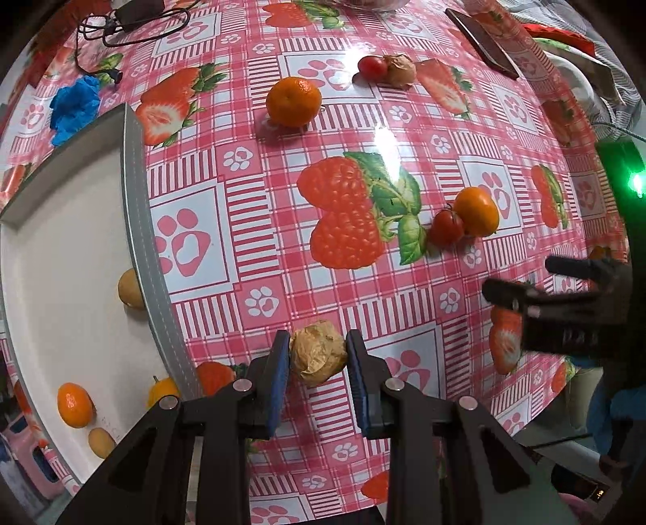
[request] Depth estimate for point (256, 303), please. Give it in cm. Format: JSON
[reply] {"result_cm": 14.3}
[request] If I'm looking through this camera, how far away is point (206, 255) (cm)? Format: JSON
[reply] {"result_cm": 14.0}
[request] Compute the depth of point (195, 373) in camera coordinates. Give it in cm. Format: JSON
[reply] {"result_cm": 13.4}
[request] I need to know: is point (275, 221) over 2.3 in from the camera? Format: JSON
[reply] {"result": true}
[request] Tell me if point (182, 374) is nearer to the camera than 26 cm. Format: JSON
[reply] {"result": true}
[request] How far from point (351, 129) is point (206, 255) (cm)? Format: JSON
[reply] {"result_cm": 12.9}
